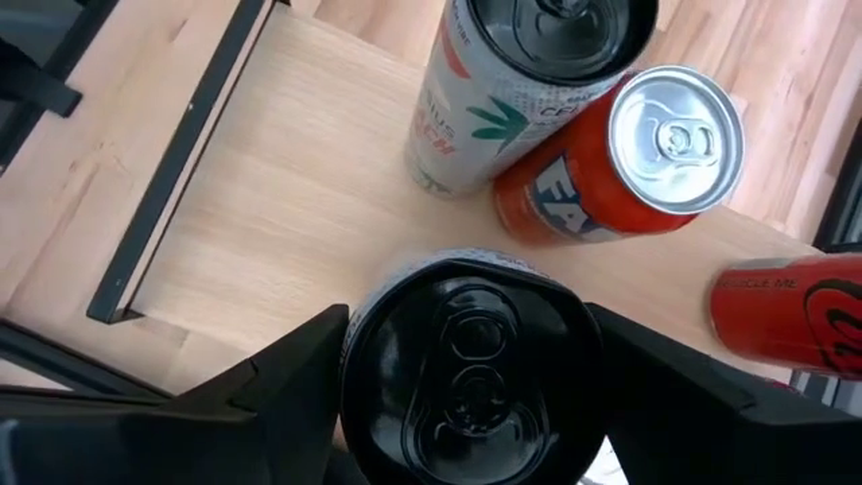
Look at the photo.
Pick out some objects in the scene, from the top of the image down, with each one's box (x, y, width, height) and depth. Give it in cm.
1. white can: [405, 0, 252, 197], 11.6 cm
2. red soda can: [494, 66, 249, 179], 15.2 cm
3. red soda can: [710, 255, 152, 124], 21.9 cm

